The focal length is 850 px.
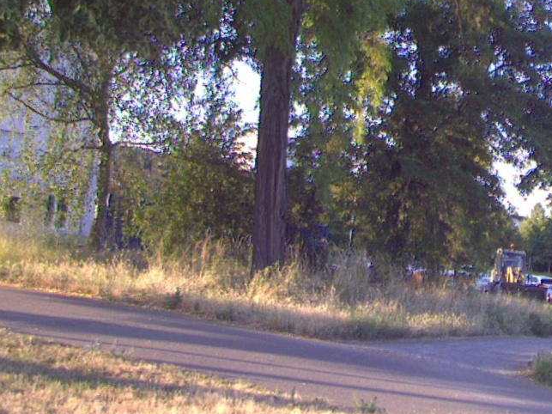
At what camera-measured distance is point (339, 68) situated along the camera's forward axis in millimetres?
11659

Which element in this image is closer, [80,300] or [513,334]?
[80,300]

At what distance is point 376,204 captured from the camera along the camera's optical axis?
78.6ft

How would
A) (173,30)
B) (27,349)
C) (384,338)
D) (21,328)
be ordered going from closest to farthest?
(173,30) → (27,349) → (21,328) → (384,338)

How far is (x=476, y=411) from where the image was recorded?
347 inches

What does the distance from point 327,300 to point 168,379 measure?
7.37 m

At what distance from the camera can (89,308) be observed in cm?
1424

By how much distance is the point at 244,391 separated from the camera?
27.6 ft

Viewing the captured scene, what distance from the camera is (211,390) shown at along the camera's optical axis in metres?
8.43

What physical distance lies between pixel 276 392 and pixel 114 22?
3820 millimetres

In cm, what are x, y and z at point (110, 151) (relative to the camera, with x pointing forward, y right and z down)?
(2610, -462, -149)

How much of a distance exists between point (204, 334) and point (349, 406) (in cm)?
438

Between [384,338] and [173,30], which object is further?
[384,338]

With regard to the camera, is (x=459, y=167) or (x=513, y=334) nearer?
(x=513, y=334)

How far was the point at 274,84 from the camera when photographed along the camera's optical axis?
17.8m

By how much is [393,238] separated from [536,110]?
234 inches

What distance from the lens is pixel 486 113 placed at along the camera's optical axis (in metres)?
21.6

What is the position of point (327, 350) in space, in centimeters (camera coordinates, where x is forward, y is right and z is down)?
(1222, 74, 200)

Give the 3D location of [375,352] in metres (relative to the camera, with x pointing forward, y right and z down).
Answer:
(12.66, 1.50, 2.11)

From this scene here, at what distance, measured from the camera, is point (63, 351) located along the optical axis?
10037 mm

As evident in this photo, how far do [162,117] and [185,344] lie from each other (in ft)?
51.2

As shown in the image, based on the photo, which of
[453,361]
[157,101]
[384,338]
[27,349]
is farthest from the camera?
[157,101]

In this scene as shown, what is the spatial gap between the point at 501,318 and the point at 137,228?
12.9 metres
